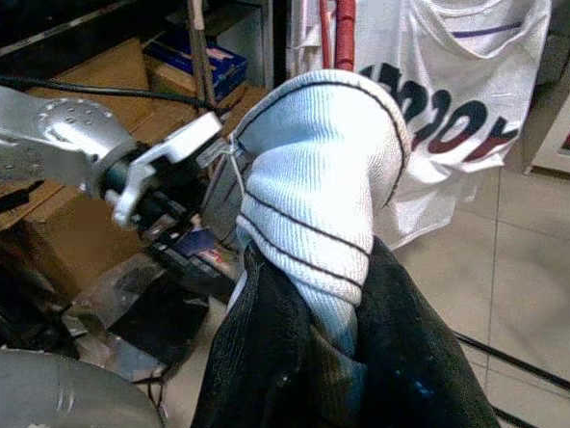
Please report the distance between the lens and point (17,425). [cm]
approximately 35.9 cm
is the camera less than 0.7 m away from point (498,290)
nope
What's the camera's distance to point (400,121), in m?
approximately 0.083 m
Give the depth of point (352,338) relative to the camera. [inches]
approximately 2.5 in
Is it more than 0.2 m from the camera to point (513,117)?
yep
